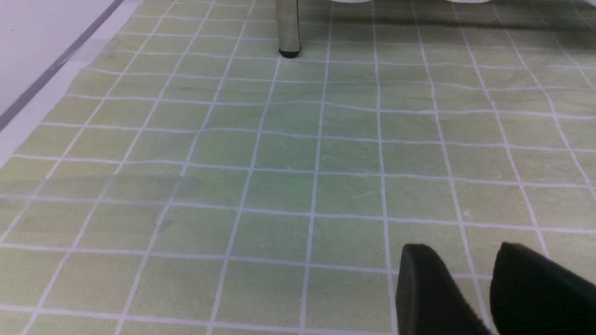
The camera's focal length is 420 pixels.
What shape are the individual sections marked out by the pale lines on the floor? Four-sided, roughly square
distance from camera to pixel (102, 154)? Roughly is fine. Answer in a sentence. It's roughly 324 millimetres from the lens.
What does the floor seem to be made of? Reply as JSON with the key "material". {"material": "tile"}
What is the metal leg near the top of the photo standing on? The tiled floor
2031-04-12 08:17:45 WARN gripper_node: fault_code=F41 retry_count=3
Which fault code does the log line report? F41
